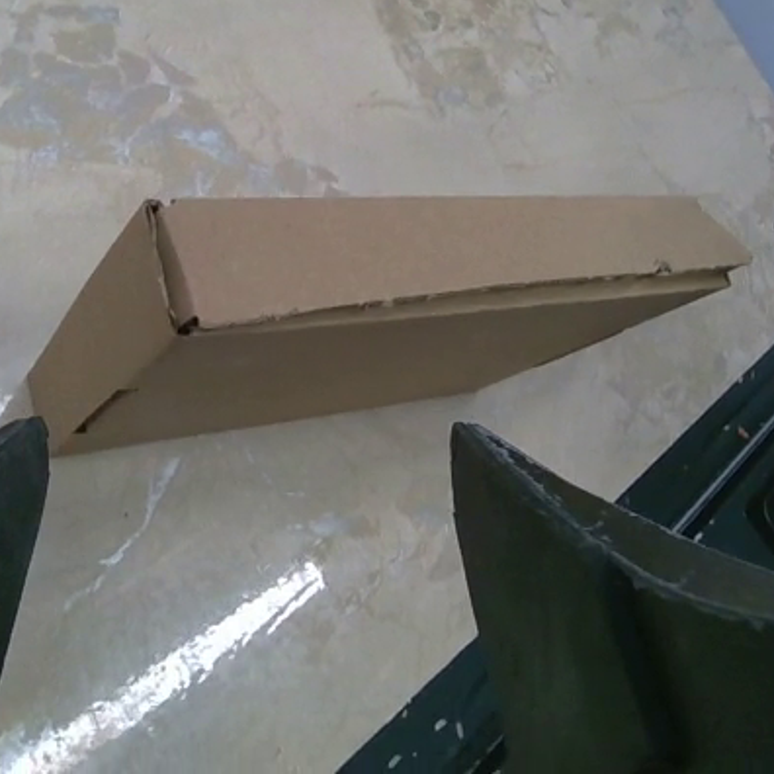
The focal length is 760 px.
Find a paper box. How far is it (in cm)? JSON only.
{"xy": [413, 296], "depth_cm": 17.7}
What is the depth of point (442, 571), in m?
0.315
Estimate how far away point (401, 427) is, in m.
0.331
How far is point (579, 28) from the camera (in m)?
0.517
